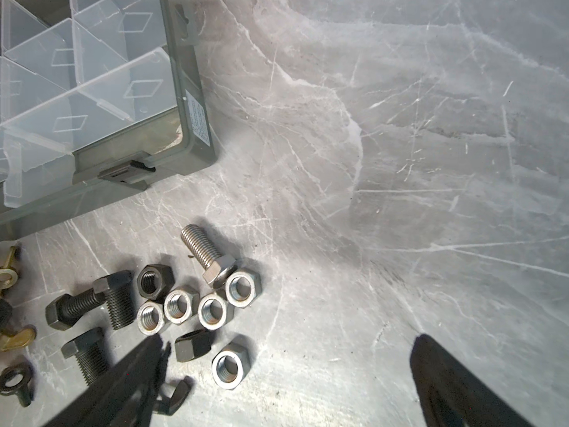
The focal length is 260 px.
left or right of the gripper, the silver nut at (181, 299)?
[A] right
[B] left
B

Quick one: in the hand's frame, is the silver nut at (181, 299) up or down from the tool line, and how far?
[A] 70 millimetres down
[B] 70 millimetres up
A

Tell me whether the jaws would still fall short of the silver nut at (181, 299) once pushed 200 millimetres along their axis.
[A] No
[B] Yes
A

